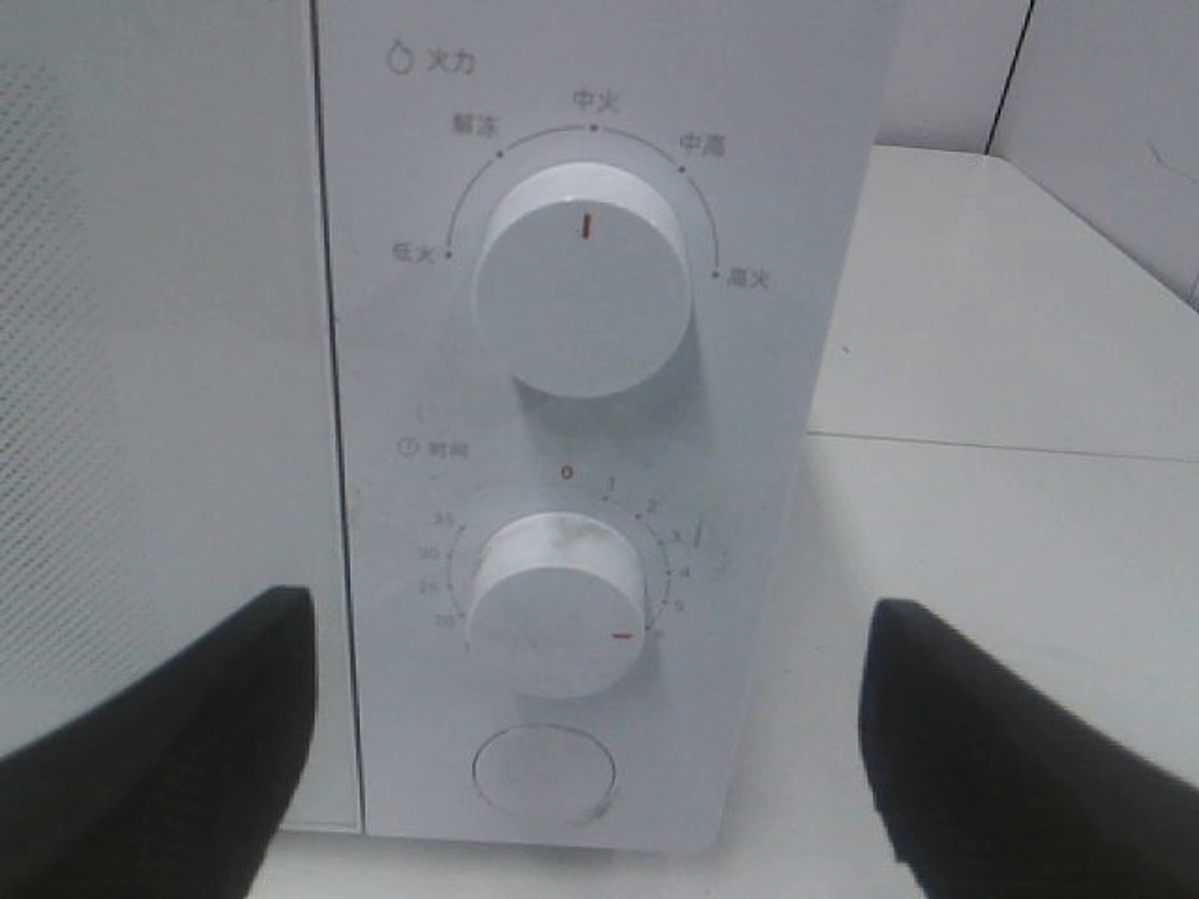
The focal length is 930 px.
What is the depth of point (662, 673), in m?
0.217
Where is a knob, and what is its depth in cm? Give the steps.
Pixel: (555, 618)
Edges: (556, 512), (556, 697)
Size in the image = 697 - 512 = 185 px
Physical size ≈ 4.0 cm
Distance = focal length * physical size / size in the image = 930 * 4.0 / 185 = 20.1 cm
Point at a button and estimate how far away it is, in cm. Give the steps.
Pixel: (547, 772)
Edges: (474, 761), (613, 781)
Size in the image = sqrt((613 - 474)^2 + (781 - 761)^2) = 140 px
Physical size ≈ 3.5 cm
Distance = focal length * physical size / size in the image = 930 * 3.5 / 140 = 23.2 cm
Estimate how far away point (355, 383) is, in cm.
18.2
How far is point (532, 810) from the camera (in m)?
0.240
